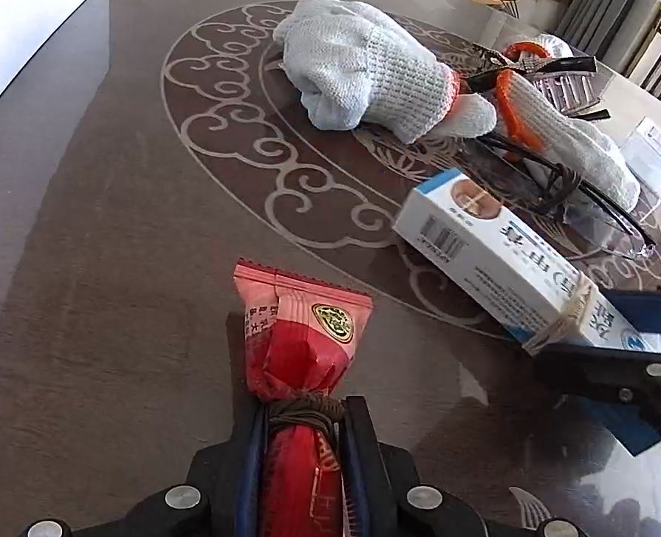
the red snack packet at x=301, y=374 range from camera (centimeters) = 11.1
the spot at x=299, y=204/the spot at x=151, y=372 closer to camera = spot at x=151, y=372
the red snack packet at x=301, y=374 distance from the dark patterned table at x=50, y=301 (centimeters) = 8.3
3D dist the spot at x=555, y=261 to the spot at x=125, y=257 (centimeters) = 15.4
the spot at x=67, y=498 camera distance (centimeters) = 9.2
